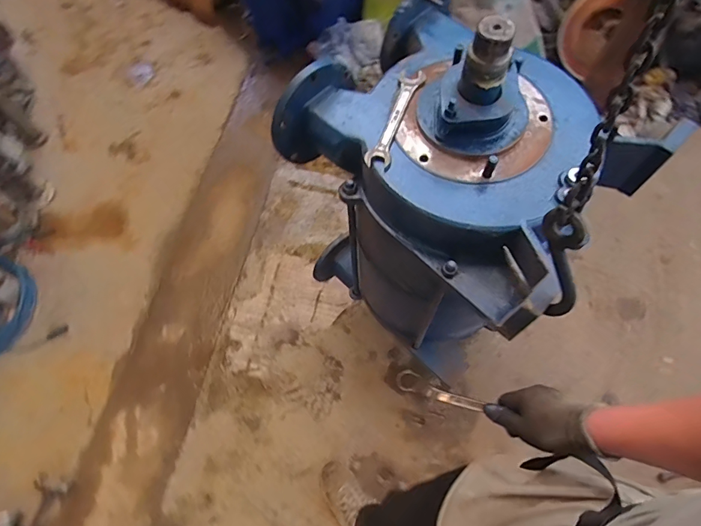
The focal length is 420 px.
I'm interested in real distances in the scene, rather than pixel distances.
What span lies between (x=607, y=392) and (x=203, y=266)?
1524 millimetres

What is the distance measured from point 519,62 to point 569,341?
1.183 m

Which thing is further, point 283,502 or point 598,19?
point 598,19

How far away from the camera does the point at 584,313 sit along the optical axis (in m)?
1.589

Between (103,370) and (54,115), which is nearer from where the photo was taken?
(103,370)

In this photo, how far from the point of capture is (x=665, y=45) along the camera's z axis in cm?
182.9

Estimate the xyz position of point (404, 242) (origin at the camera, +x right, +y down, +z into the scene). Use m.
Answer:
(0.090, -0.034, 0.702)

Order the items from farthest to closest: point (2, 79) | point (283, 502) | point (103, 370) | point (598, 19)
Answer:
point (2, 79) > point (598, 19) > point (103, 370) > point (283, 502)

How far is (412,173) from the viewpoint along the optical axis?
64.9 centimetres

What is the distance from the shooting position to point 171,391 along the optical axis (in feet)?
4.773

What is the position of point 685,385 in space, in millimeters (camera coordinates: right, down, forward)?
(1149, 419, 1441)

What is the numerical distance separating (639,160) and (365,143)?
17.49 inches

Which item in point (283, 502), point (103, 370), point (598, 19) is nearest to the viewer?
point (283, 502)

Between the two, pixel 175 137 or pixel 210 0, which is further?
pixel 210 0

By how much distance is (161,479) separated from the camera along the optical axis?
4.411 ft

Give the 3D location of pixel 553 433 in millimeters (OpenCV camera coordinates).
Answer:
(271, 227, 560)

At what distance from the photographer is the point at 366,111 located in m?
0.700

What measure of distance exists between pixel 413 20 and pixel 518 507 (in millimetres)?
796

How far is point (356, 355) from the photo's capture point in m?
1.484

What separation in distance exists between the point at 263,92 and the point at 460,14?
0.927 meters

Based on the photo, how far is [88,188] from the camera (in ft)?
5.984

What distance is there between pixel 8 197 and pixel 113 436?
105.0cm

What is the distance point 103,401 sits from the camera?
1.448m
